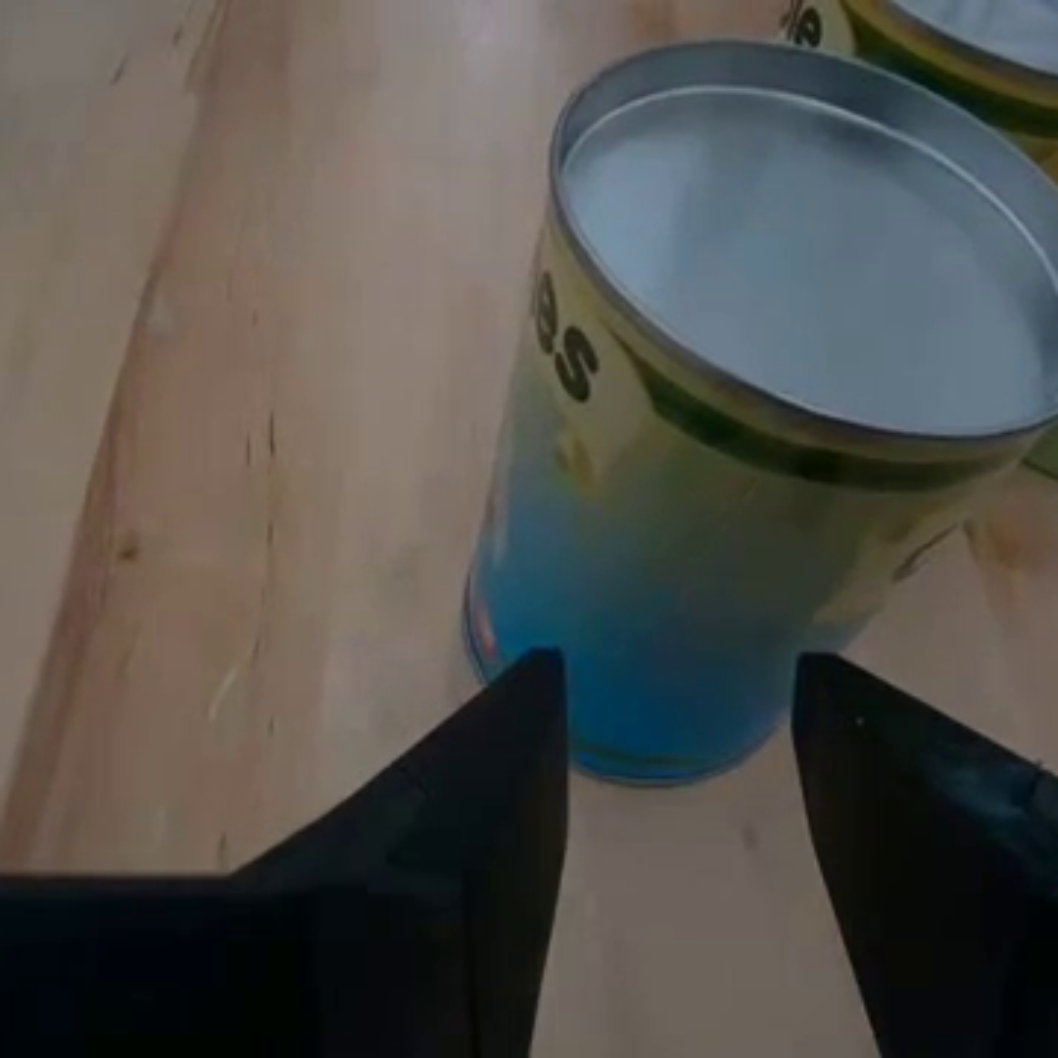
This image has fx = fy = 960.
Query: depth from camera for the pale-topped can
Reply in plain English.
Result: From the viewpoint of this photo, the pale-topped can is 9.9 centimeters away.
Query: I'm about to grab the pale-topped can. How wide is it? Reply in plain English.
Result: The span of the pale-topped can from edge to edge is 5.6 centimeters.
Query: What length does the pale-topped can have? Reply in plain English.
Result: Judging from the image, the pale-topped can is about 11.1 centimeters long.
